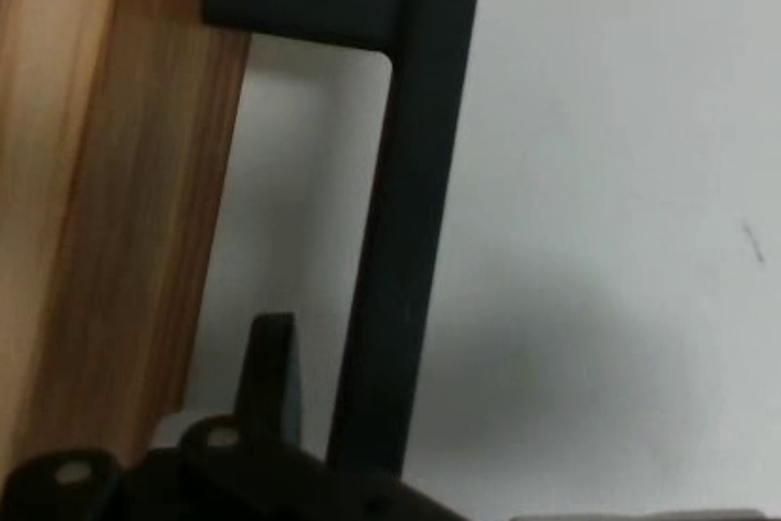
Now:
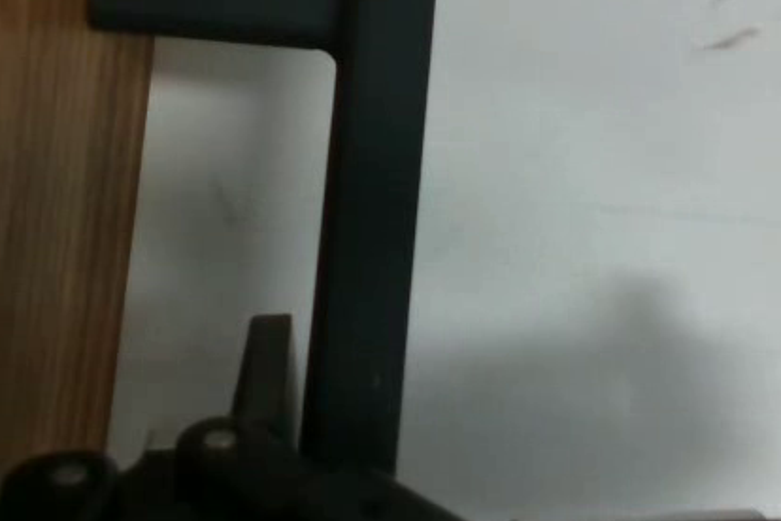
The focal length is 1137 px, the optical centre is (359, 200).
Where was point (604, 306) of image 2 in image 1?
out of view
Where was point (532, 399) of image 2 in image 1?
out of view
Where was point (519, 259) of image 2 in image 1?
out of view
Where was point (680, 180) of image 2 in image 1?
out of view
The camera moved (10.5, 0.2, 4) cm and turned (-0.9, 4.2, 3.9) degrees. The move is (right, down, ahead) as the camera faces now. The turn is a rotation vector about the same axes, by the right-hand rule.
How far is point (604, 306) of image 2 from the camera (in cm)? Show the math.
Same point in image 1: out of view, so can't triangulate
Depth by eye ≈ 23.1 cm
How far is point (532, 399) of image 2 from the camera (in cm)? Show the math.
Same point in image 1: out of view, so can't triangulate
Depth by eye ≈ 22.8 cm
